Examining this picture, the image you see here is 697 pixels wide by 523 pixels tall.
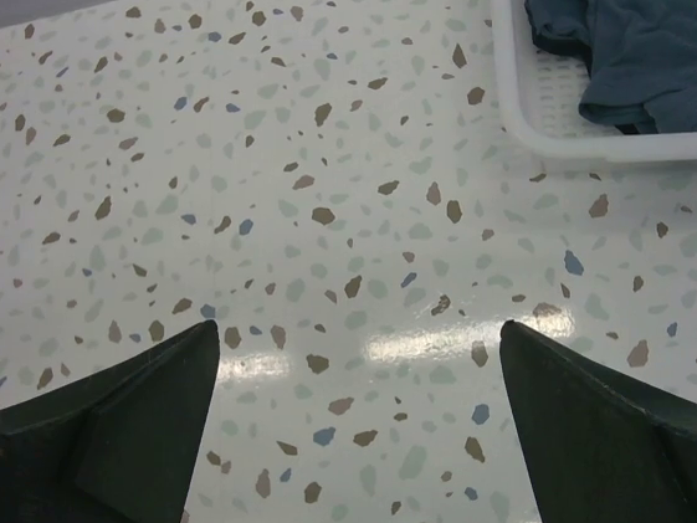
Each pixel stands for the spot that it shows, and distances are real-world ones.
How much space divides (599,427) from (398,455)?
301 mm

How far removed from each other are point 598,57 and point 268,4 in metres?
0.33

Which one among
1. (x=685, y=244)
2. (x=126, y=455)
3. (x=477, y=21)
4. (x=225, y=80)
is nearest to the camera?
(x=126, y=455)

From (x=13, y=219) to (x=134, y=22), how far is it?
244 mm

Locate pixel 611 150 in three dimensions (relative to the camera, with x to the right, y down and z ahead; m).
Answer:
(0.161, -0.068, 0.294)

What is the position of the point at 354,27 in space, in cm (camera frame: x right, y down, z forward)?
(0.6, -22.9, 48.4)

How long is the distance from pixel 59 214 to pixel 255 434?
295 millimetres

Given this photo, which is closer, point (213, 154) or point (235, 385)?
point (235, 385)

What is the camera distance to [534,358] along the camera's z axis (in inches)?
4.74

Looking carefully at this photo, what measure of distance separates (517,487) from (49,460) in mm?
346

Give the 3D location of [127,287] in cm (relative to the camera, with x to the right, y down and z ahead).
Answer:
(-20.1, 2.4, 44.7)

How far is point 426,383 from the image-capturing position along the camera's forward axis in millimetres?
375

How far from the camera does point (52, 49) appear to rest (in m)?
0.55

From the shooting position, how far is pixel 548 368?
111mm

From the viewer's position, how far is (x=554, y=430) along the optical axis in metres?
0.11

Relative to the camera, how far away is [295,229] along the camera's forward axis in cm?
43.3

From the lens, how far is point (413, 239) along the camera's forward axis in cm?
41.1

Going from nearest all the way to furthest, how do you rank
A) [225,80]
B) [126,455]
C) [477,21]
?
[126,455] < [477,21] < [225,80]

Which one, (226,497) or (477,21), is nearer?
(226,497)

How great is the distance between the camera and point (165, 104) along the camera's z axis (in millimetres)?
499

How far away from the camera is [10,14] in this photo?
0.58m

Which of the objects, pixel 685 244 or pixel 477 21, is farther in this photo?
pixel 477 21

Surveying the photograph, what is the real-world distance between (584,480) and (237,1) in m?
0.56
